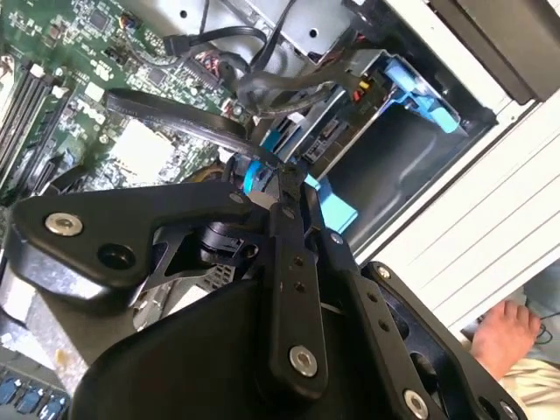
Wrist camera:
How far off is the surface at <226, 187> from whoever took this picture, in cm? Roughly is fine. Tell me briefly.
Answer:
The depth of the surface at <226, 187> is 11 cm.
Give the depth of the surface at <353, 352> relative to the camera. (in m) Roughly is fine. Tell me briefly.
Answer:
In this image, the depth of the surface at <353, 352> is roughly 0.08 m.
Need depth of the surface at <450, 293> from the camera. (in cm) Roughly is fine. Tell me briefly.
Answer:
In camera coordinates, the surface at <450, 293> has a depth of 43 cm.
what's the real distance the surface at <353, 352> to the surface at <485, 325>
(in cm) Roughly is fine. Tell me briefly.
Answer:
The real-world distance between the surface at <353, 352> and the surface at <485, 325> is approximately 65 cm.
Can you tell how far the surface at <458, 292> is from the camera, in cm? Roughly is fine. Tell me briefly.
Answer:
In this image, the depth of the surface at <458, 292> is roughly 43 cm.
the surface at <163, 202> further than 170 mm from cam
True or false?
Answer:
false
